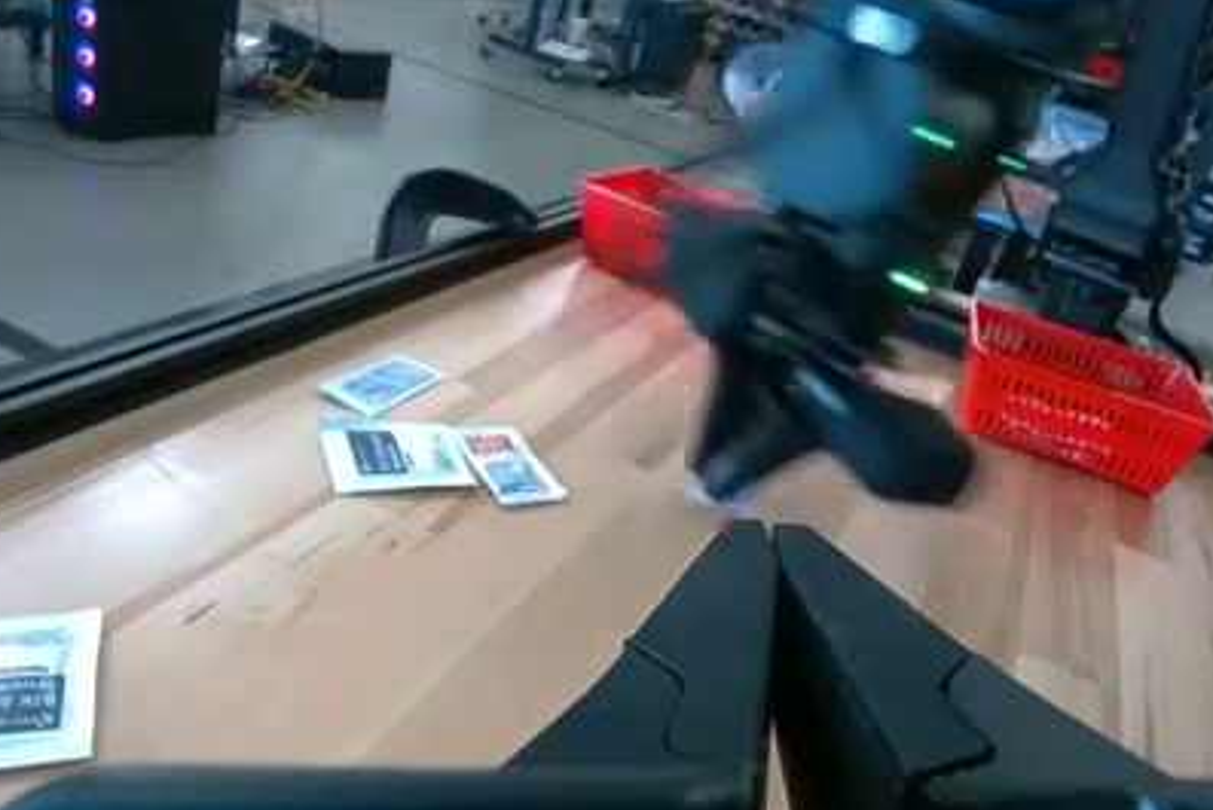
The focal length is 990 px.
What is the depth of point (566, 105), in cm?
435.8
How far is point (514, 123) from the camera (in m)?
3.858
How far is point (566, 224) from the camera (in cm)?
71.3
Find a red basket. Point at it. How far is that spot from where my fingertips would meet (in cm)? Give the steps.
Where the fingertips would meet: at (784, 581), depth ≈ 11.0 cm
Red basket: at (1089, 401), depth ≈ 57.2 cm
Forward = object depth − fingertip depth = 57.2 − 11.0 = 46.2 cm
Right of the fingertips ≈ 22.0 cm
Down from the fingertips ≈ -2.2 cm
Straight-line distance = √(forward² + right² + down²) = √(46.2² + 22.0² + (-2.2)²) = 51.2 cm
